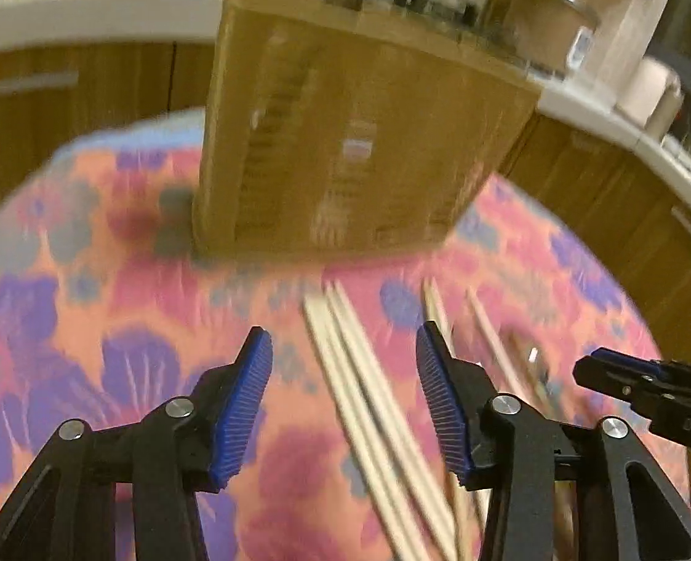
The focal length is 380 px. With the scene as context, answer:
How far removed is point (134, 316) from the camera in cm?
17.0

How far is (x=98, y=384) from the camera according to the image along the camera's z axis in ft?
0.47

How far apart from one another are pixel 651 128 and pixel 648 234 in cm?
33.3

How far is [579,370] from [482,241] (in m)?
0.15

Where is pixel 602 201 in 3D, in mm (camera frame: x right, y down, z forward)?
(731, -205, 876)

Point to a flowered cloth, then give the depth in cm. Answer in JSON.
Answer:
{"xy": [40, 326], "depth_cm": 14.4}

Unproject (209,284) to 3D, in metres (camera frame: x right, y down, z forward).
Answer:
(-0.075, 0.003, 0.200)

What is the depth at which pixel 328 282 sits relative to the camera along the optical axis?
0.23 m

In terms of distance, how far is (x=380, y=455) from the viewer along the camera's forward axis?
0.17 metres

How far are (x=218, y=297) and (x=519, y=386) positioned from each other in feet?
0.63

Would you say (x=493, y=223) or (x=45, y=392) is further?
(x=493, y=223)

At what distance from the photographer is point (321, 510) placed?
0.14m

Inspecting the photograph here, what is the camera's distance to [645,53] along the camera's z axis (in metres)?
0.98

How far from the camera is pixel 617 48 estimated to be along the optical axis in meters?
0.94

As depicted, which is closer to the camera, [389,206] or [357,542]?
[357,542]

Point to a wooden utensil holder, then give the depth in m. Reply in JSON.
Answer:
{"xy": [347, 129], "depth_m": 0.165}

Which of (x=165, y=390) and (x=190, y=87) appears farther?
(x=190, y=87)

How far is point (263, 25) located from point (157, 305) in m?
0.14

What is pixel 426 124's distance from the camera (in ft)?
0.58
